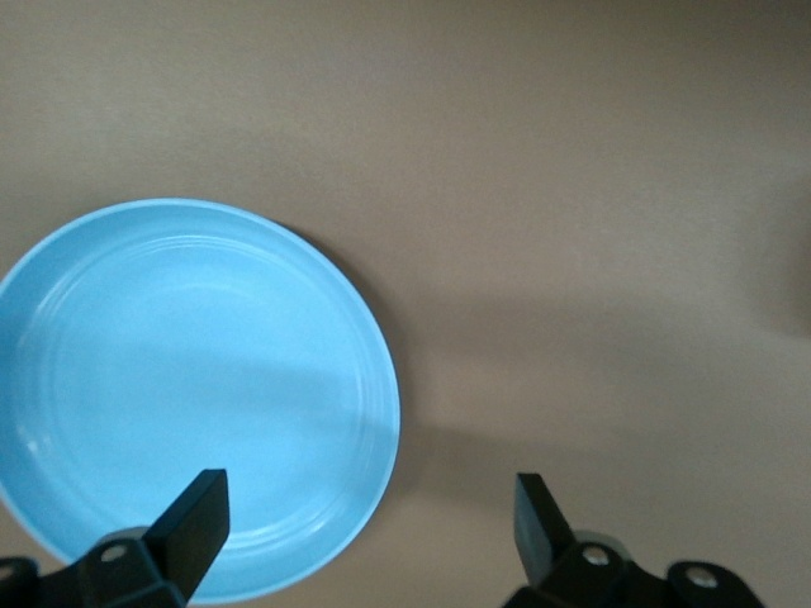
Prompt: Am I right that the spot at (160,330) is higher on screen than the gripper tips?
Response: yes

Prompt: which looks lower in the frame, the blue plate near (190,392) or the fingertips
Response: the fingertips

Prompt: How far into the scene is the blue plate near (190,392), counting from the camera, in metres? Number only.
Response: 0.247

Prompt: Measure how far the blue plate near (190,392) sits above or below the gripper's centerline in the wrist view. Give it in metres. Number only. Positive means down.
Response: -0.007

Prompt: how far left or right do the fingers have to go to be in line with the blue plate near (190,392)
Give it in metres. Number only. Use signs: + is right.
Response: -0.099

